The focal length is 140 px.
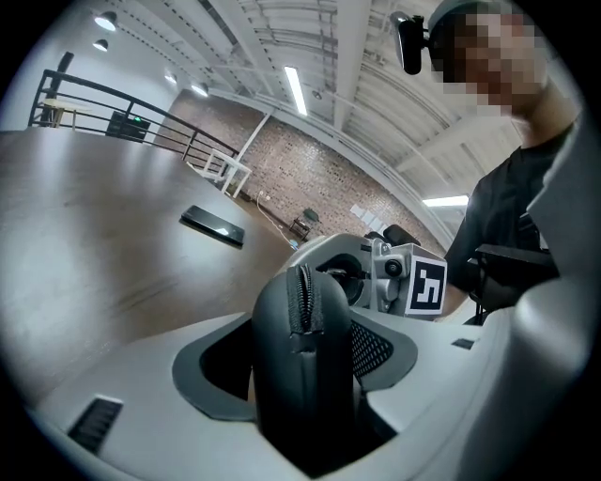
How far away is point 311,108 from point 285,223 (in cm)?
320.9

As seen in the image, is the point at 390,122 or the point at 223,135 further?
the point at 223,135

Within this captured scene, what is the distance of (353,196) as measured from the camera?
3.437m

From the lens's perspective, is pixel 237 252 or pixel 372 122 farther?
pixel 372 122

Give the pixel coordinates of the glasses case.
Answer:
[299, 356]

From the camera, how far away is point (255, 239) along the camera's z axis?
0.448 metres

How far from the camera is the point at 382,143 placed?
261.0 cm

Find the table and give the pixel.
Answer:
[76,215]

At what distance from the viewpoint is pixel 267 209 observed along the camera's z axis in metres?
3.859

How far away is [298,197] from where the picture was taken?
3678mm

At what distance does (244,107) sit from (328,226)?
4489mm

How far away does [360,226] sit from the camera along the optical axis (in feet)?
11.626

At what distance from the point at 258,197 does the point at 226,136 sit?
90.19 inches

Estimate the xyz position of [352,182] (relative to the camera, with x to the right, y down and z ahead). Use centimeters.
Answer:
(143.9, -135.7, 338.0)

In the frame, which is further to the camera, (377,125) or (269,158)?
(269,158)

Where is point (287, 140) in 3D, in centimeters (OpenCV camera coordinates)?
(-23.9, -259.6, 344.3)

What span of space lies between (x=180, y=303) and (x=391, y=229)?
1.387m

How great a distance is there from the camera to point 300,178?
11.747ft

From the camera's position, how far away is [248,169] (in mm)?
2952
